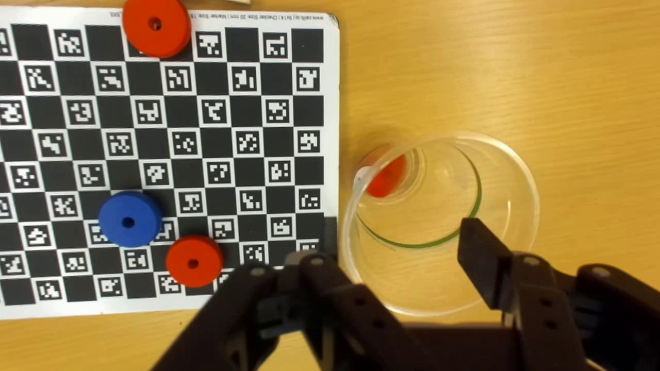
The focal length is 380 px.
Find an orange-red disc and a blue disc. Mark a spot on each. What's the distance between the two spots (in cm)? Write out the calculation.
Orange-red disc: pixel (193, 262), depth: about 26.0 cm
Blue disc: pixel (129, 214), depth: about 24.3 cm
Gap across the image: about 4.8 cm
Depth gap = 26.0 - 24.3 = 1.7 cm
Distance = sqrt(gap across the image^2 + depth gap^2) = sqrt(4.8^2 + 1.7^2) = 5.1 cm
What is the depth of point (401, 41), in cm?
24.9
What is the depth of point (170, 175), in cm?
24.9
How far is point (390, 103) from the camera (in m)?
0.262
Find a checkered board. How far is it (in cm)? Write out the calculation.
Pixel: (200, 128)
Edge pixels: (169, 58), (169, 309)
Span in the image = 309 - 58 = 251 px
True span: about 17.3 cm
Distance from the camera = focal length * true span / span in the image = 380 * 17.3 / 251 = 26.2 cm
